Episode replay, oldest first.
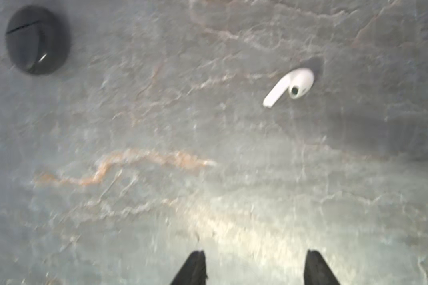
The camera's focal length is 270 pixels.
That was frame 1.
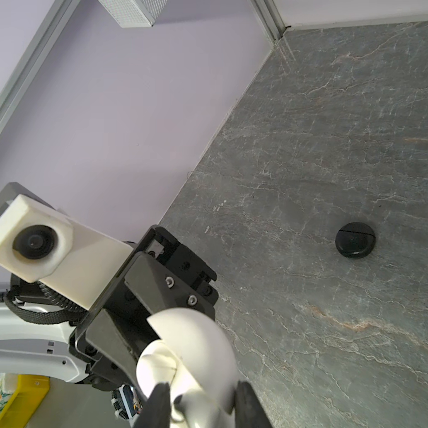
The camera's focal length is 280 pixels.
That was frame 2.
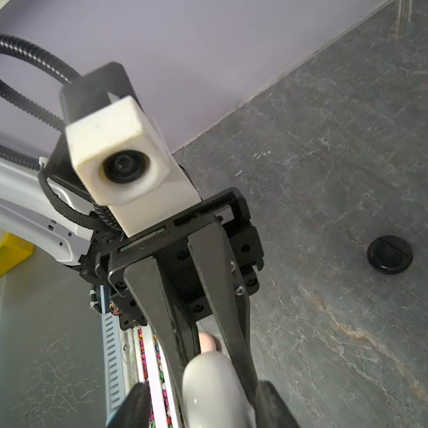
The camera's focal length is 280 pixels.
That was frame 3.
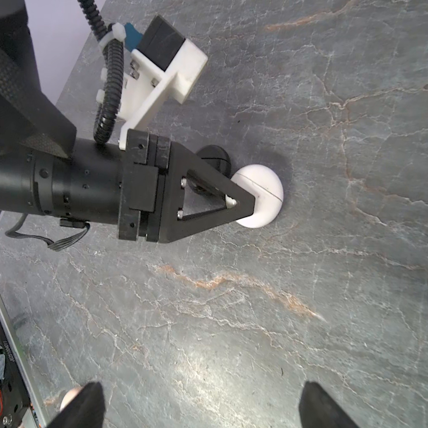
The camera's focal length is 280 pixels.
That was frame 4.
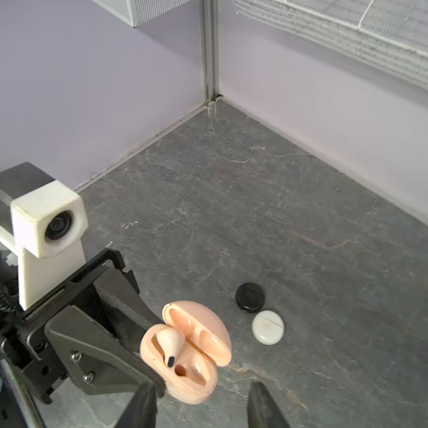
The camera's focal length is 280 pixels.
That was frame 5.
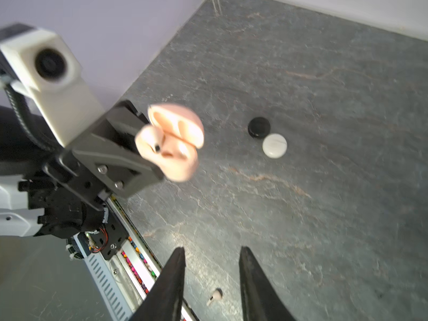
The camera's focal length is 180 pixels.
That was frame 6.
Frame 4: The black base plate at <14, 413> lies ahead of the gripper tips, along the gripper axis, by 184 mm.
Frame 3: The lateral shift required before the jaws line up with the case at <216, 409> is 6 mm right.
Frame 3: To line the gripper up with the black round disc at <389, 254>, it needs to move 245 mm right.
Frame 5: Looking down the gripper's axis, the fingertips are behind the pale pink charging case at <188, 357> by 53 mm.
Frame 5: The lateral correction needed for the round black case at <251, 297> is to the right.
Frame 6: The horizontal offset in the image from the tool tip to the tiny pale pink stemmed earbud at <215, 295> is 10 mm right.
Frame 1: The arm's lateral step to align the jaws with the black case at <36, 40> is 155 mm left.
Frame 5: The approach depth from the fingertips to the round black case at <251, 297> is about 315 mm.
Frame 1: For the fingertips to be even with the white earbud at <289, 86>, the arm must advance 78 mm.
